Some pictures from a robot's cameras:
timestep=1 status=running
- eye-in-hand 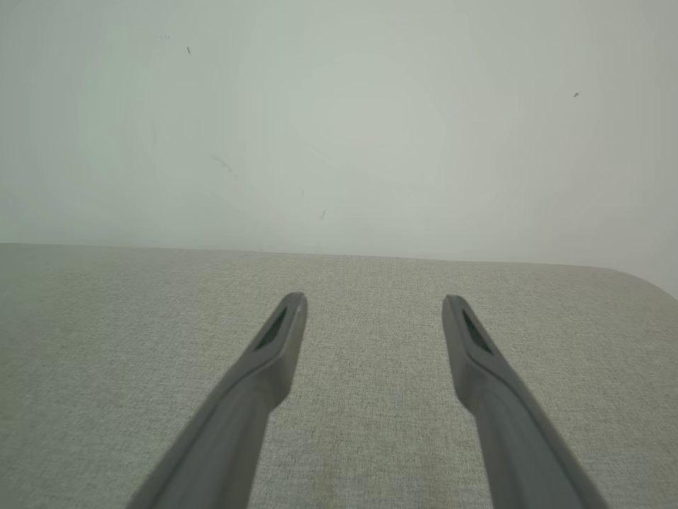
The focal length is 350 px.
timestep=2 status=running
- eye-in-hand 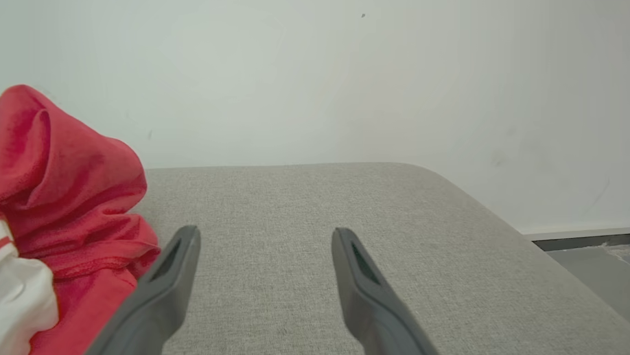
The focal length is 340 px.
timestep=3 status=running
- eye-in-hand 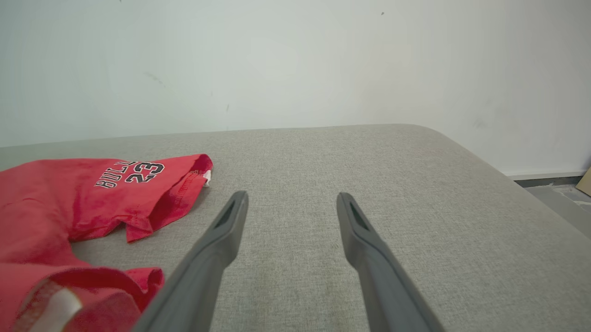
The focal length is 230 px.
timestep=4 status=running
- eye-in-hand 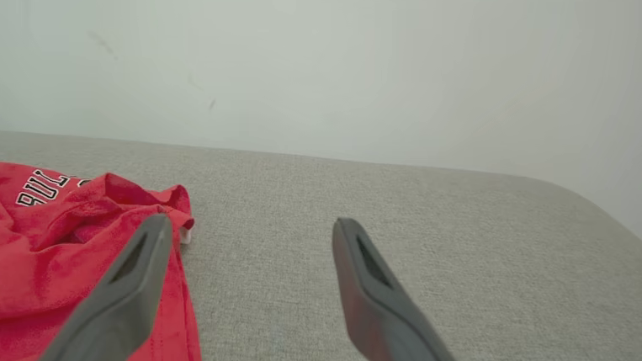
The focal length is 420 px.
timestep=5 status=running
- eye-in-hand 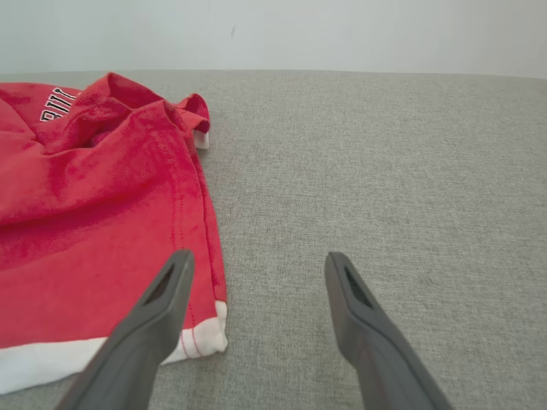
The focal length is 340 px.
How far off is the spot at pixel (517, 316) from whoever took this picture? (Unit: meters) 0.151 meters
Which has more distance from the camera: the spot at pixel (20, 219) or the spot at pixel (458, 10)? The spot at pixel (458, 10)
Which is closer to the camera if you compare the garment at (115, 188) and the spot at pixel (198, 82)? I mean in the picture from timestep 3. The garment at (115, 188)
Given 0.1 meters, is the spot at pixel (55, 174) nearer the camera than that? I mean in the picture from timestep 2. No
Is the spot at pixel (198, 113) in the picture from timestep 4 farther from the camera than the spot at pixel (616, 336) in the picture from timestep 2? Yes
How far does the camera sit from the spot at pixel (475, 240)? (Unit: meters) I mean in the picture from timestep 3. 0.199 meters
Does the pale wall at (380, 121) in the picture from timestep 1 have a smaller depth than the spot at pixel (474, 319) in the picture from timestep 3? No
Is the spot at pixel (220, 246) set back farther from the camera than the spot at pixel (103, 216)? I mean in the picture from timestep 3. No
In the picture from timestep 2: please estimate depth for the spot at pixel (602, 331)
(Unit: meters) 0.257 meters
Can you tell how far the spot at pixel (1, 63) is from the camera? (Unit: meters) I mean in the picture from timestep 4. 0.539 meters
